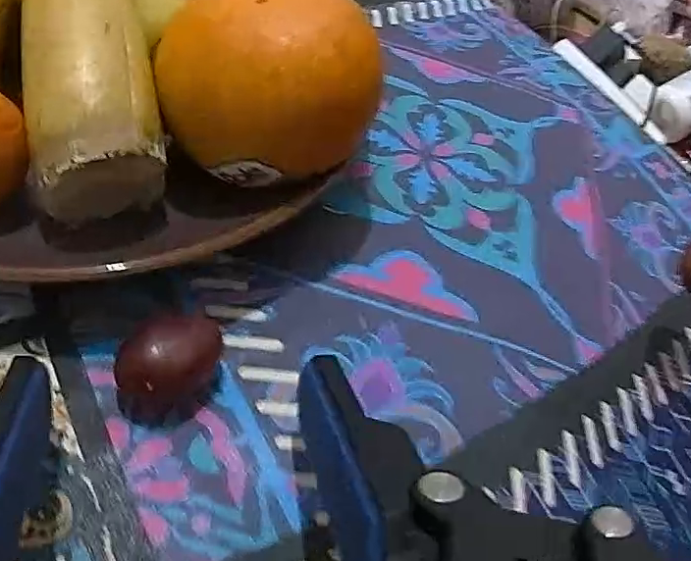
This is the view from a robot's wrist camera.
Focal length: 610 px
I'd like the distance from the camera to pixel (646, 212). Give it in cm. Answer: 22.8 cm.
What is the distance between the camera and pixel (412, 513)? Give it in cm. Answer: About 8.2 cm.
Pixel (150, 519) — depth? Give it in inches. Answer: About 4.6 in.
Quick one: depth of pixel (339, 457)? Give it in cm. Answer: 9.5 cm from the camera.
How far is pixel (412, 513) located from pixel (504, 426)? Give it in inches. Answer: 3.0 in or so.
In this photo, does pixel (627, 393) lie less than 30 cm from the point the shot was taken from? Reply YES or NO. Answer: YES.
